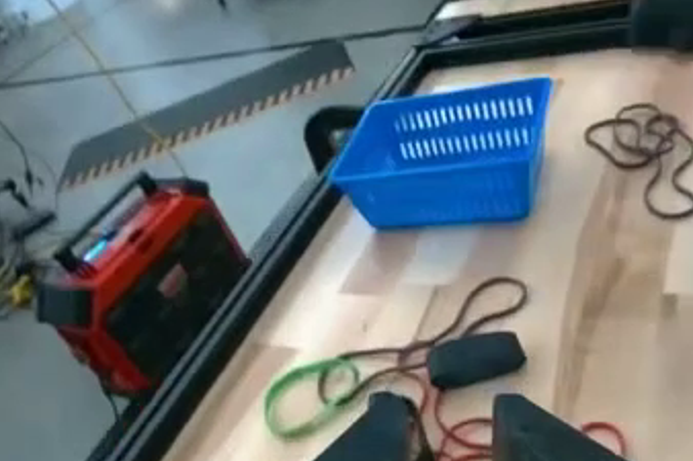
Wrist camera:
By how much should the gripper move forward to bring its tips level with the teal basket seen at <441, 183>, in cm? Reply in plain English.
In the pointing direction, the distance still to close between the jaws and the teal basket seen at <441, 183> is 36.7 centimeters.
